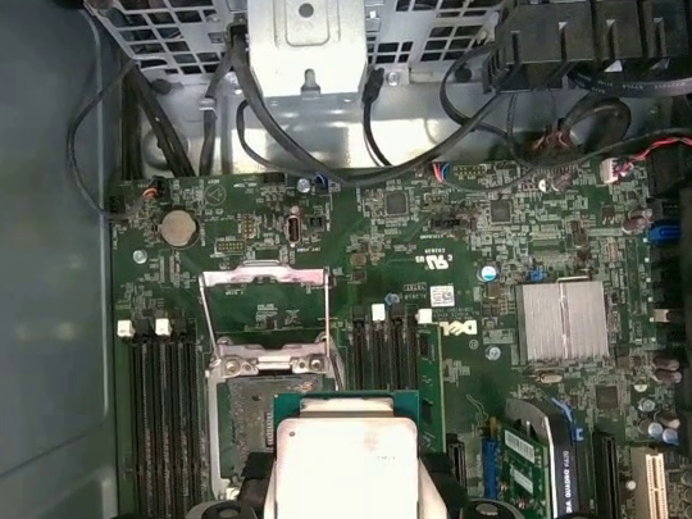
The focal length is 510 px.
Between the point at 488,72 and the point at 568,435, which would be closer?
the point at 568,435

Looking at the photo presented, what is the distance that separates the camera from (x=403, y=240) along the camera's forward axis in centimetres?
28.8

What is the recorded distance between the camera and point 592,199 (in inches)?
11.54

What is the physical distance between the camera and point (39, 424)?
0.204 metres

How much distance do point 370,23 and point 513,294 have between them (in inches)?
6.34

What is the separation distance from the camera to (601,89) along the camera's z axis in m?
0.227

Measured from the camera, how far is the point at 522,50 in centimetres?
22.1

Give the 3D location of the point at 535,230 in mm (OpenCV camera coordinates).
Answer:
(105, -16, 290)

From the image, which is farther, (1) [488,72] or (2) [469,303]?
(2) [469,303]

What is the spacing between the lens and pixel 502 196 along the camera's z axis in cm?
29.2

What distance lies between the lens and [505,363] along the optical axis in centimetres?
28.3

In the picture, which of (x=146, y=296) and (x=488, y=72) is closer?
(x=488, y=72)

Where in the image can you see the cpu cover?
(264, 276)

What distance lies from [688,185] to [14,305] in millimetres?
320

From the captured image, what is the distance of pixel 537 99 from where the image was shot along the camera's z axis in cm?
30.3

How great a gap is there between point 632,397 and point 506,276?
9.6cm

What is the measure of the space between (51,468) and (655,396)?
1.012ft

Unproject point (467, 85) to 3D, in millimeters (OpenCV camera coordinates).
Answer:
(72, -104, 311)

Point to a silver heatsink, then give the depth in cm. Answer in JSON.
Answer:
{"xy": [564, 318], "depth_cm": 27.7}
